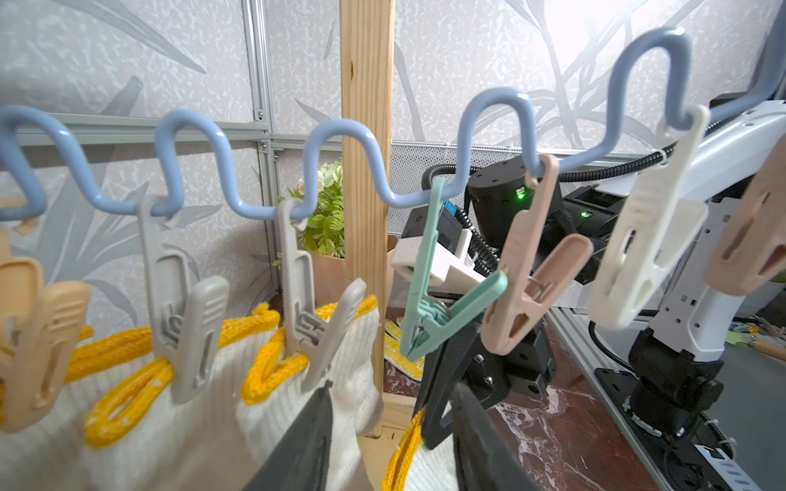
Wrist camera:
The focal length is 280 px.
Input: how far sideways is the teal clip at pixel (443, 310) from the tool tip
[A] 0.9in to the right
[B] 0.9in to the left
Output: A
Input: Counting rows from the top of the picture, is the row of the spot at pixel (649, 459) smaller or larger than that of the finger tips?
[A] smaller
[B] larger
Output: B
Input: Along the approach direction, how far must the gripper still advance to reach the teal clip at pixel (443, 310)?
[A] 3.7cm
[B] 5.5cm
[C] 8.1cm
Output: A
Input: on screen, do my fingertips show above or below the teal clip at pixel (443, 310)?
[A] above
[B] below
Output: B
